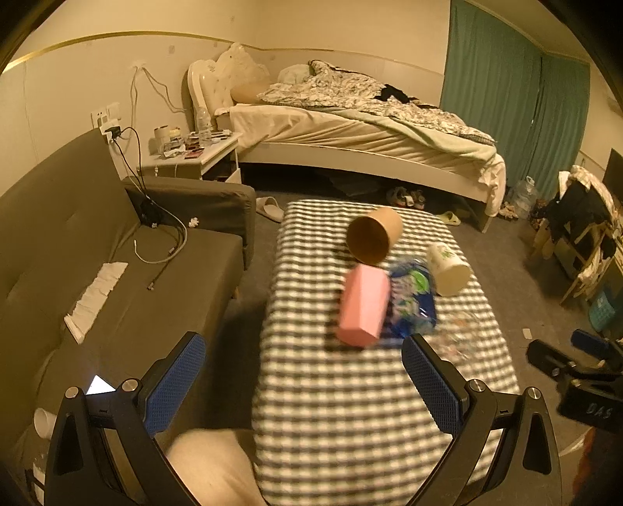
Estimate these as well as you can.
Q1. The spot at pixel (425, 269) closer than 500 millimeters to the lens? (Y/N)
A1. Y.

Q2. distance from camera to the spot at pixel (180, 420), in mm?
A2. Around 406 millimeters.

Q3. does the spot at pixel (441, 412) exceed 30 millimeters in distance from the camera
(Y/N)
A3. Y.

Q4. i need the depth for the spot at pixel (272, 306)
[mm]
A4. Around 342 millimeters.

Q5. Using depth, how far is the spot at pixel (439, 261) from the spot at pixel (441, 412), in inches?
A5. Around 13.7 inches.

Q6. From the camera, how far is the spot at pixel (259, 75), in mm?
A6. Around 1762 millimeters.

